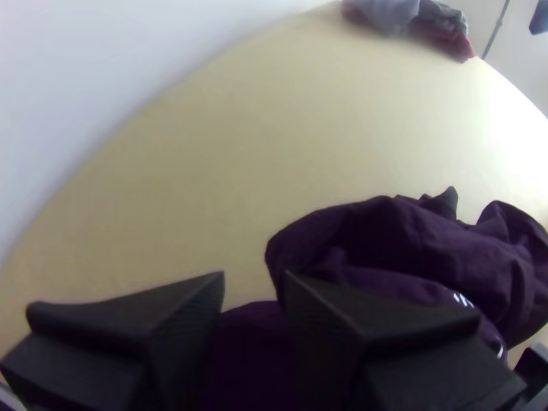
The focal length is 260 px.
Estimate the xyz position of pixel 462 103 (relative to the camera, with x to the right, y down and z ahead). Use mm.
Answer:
(320, -171, 332)

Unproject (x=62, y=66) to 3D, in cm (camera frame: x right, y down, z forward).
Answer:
(-31.3, -21.5, 25.6)

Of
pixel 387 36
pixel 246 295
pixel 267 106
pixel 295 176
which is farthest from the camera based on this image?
pixel 387 36

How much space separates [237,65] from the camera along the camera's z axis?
1.201ft

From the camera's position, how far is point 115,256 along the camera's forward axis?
0.806 ft

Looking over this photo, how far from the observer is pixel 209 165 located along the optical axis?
288mm

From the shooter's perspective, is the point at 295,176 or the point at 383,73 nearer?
the point at 295,176

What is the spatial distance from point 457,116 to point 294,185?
0.30m

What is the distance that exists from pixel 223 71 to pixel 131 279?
31.7cm

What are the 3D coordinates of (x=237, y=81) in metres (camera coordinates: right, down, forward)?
(-0.051, -0.179, 0.348)

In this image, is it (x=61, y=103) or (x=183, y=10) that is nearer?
(x=61, y=103)

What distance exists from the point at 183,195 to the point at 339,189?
6.55 inches

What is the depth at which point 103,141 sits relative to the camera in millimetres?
406

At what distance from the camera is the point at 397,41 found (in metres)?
0.40

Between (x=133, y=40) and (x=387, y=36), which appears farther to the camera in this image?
(x=387, y=36)

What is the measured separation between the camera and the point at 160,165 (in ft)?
0.96

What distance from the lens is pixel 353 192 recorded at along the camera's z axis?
0.27 meters

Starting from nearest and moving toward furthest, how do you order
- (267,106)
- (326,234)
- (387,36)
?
1. (326,234)
2. (267,106)
3. (387,36)

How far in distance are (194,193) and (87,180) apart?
0.555ft

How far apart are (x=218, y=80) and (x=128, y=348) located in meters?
0.38

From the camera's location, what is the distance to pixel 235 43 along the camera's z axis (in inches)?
20.36

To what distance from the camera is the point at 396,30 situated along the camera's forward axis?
379mm

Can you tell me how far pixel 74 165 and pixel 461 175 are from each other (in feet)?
2.03
